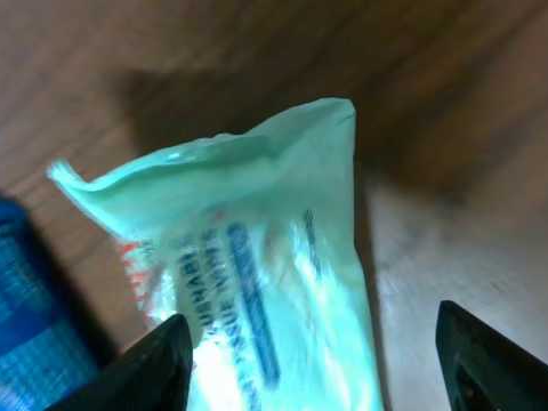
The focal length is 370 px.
The surface at (250,117) — depth? A rough figure will do.
11 centimeters

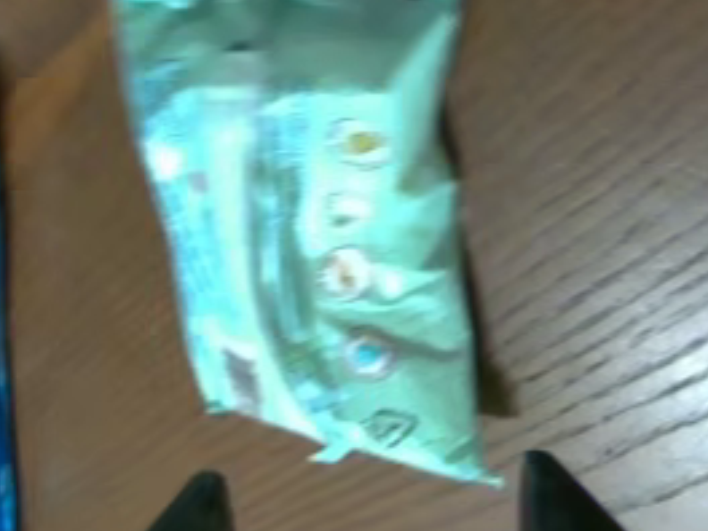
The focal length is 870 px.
The surface at (674,33) — depth? A rough figure will do.
16 centimeters

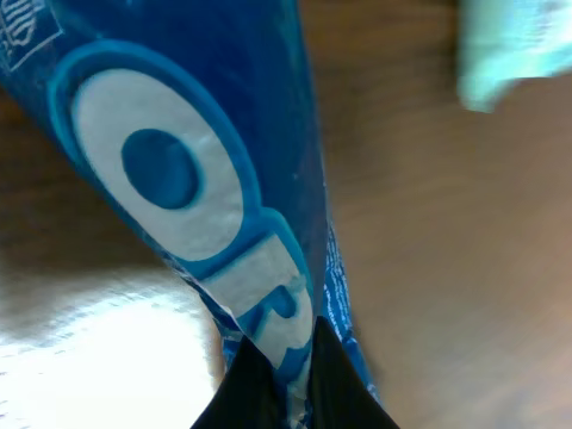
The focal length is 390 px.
The surface at (493,120) — depth? A rough figure will do.
14 centimeters

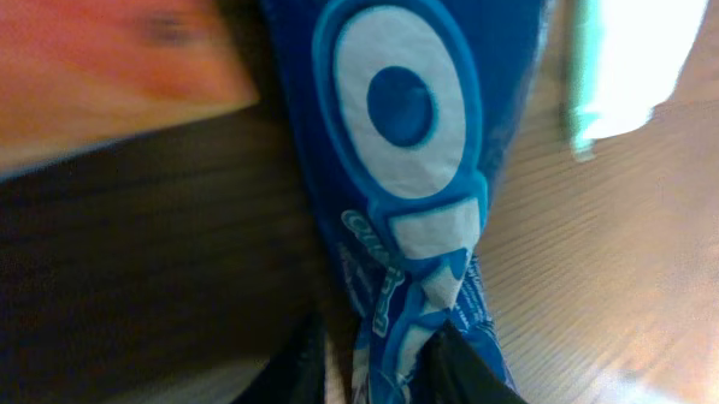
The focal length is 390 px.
The surface at (589,41) — depth? A rough figure will do.
15 centimeters

